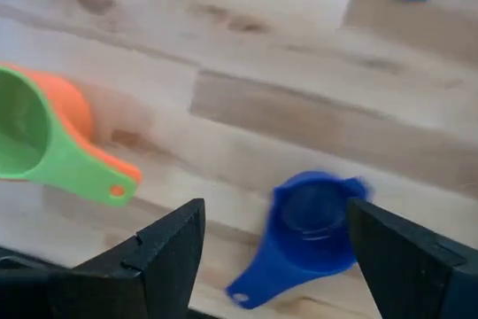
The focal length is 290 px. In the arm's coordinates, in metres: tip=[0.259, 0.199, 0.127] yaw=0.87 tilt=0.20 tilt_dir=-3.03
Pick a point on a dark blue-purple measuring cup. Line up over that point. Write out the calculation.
Dark blue-purple measuring cup: pixel (304, 253)
Where the gripper would land: (289, 146)
Offset right in the image ≈ 0.015 m
Offset up in the image ≈ -0.080 m
Image right, in the arm's axes = (cos(yaw), sin(yaw)) = (cos(0.87), sin(0.87)) = (0.645, 0.764)
Image up, in the arm's axes = (-sin(yaw), cos(yaw)) = (-0.764, 0.645)
Move = offset right × image right + offset up × image up = 0.015 × (0.645, 0.764) + (-0.080) × (-0.764, 0.645) = (0.071, -0.040) m
Goal = tip + move = (0.259, 0.199) + (0.071, -0.040) = (0.330, 0.159) m
Distance to move = √(0.071² + (-0.040)²) = 0.081 m
Lined up before moving (within 0.02 m)? 0.081 ≥ 0.02, so no
